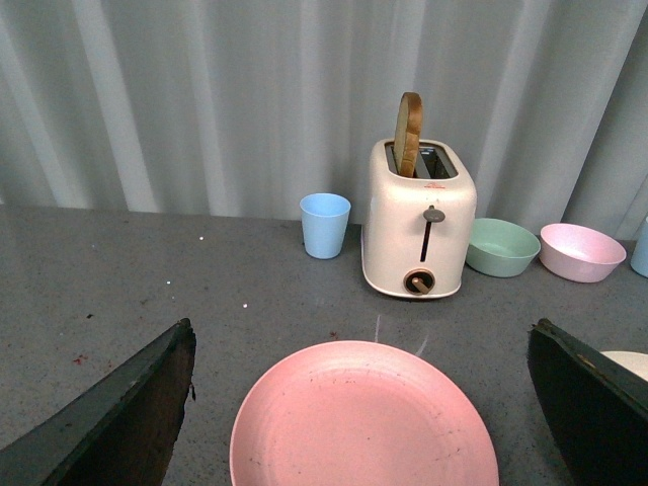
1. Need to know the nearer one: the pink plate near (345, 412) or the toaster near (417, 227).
Going with the pink plate.
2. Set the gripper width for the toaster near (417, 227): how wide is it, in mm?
Around 129 millimetres across.
